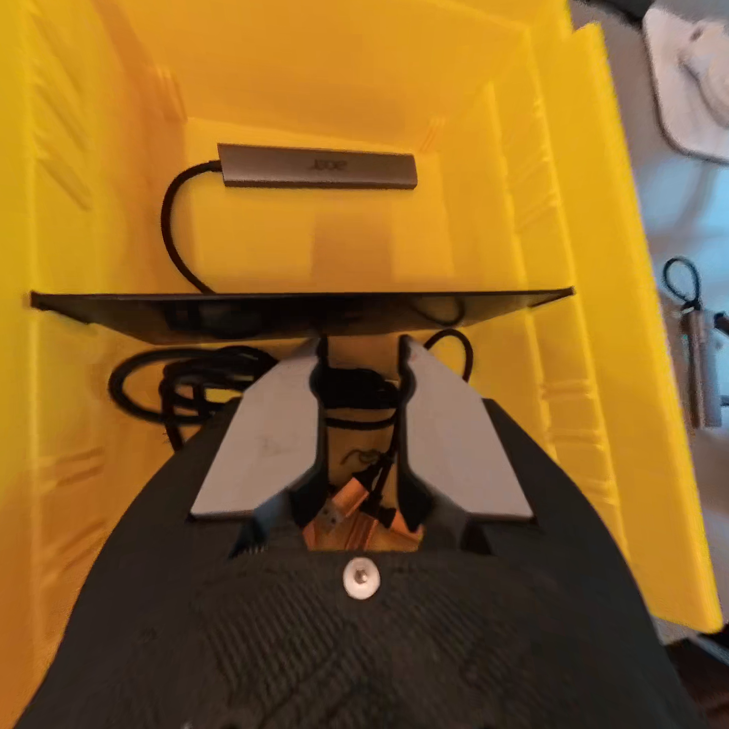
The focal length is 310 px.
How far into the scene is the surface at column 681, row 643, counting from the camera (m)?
0.373
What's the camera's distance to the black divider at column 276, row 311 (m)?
0.113
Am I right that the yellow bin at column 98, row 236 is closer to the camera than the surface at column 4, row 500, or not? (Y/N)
N.
